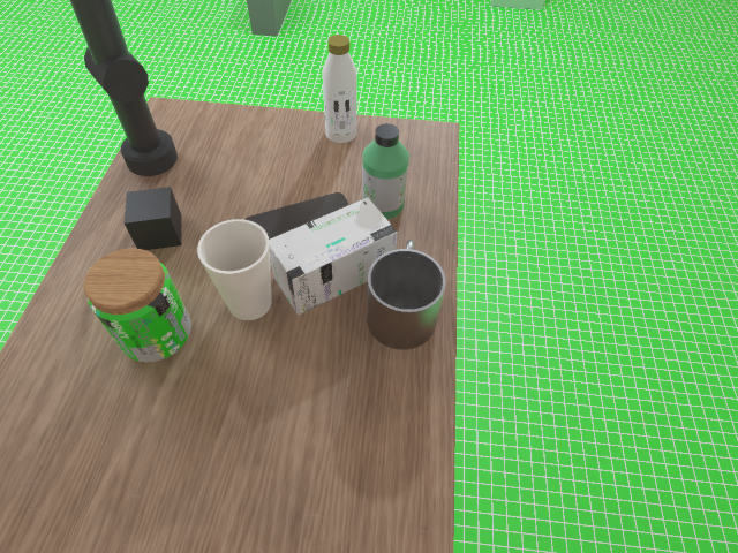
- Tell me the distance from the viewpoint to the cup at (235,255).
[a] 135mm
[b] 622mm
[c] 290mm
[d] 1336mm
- b
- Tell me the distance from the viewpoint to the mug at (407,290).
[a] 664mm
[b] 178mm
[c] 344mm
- a
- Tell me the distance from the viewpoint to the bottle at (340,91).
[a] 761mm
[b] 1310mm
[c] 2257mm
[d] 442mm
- a
